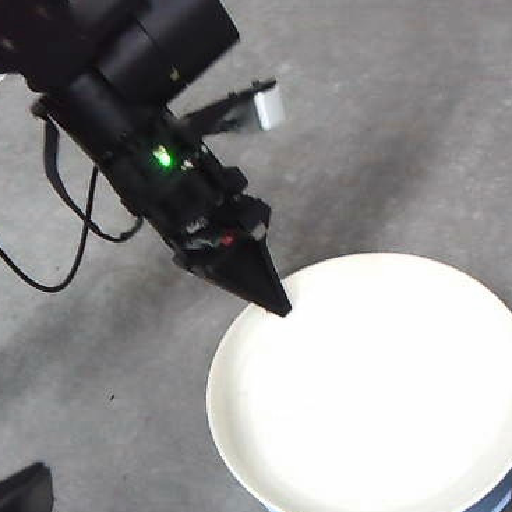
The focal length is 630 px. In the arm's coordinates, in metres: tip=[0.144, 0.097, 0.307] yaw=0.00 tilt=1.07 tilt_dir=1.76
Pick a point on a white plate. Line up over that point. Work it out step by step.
White plate: at (371, 412)
Going straight down, the gripper lands: below the image
Gap right in the image ≈ -0.021 m
Gap up in the image ≈ 0.161 m
Image right, in the arm's axes = (cos(yaw), sin(yaw)) = (cos(0.00), sin(0.00)) = (1.000, 0.000)
Image up, in the arm's axes = (-sin(yaw), cos(yaw)) = (0.000, 1.000)
Move = gap right × image right + gap up × image up = -0.021 × (1.000, 0.000) + 0.161 × (0.000, 1.000) = (-0.021, 0.161) m
Target = tip + move = (0.144, 0.097) + (-0.021, 0.161) = (0.123, 0.258) m
Length of the move = √((-0.021)² + 0.161²) = 0.162 m
Lined up to begin with (within 0.02 m)? 0.162 ≥ 0.02, so no
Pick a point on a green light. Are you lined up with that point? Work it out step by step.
Green light: at (161, 154)
Going straight down, the gripper lands: below the image
Gap right in the image ≈ -0.102 m
Gap up in the image ≈ 0.251 m
Image right, in the arm's axes = (cos(yaw), sin(yaw)) = (cos(0.00), sin(0.00)) = (1.000, 0.000)
Image up, in the arm's axes = (-sin(yaw), cos(yaw)) = (0.000, 1.000)
Move = gap right × image right + gap up × image up = -0.102 × (1.000, 0.000) + 0.251 × (0.000, 1.000) = (-0.102, 0.251) m
Target = tip + move = (0.144, 0.097) + (-0.102, 0.251) = (0.042, 0.348) m
Length of the move = √((-0.102)² + 0.251²) = 0.271 m
Lined up (within 0.02 m)? 0.271 ≥ 0.02, so no
